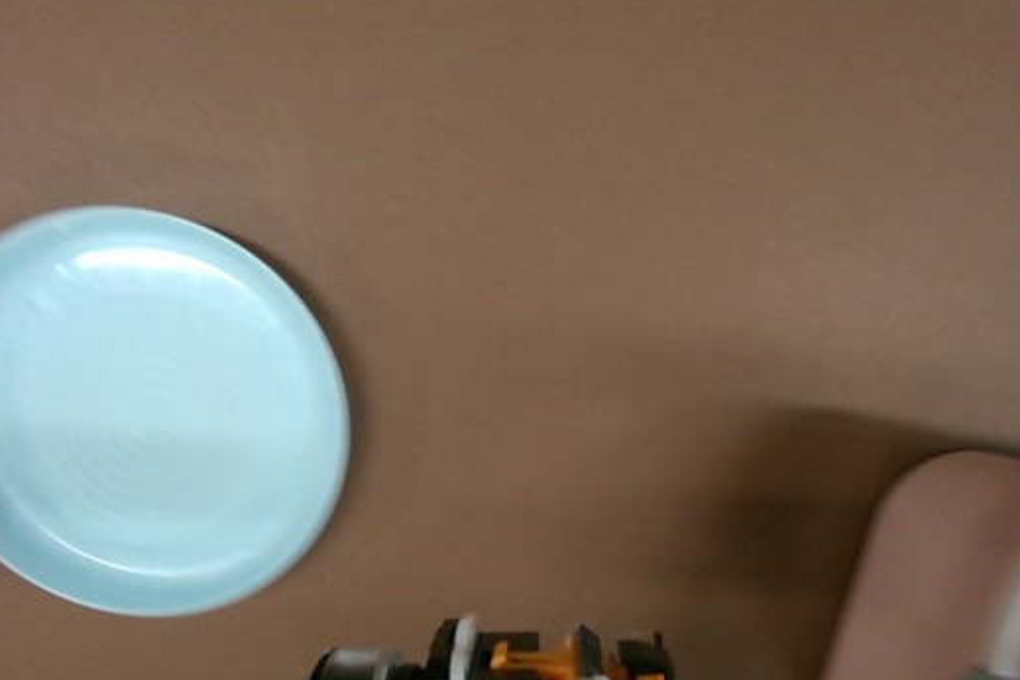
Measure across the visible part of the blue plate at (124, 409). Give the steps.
True size ≈ 18.5 cm
Edges: (43, 587), (219, 235)
Size in pixels = √((219 − 43)² + (587 − 235)²) = 394 px
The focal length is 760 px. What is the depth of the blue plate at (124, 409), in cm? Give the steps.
Depth = focal length × true size / size in pixels = 760 × 18.5 / 394 = 35.7 cm
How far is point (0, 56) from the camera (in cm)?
32.0
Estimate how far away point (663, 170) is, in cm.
35.5
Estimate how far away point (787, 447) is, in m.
0.389
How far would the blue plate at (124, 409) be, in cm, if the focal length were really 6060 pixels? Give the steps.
Depth = focal length × true size / size in pixels = 6060 × 18.5 / 394 = 284.5 cm
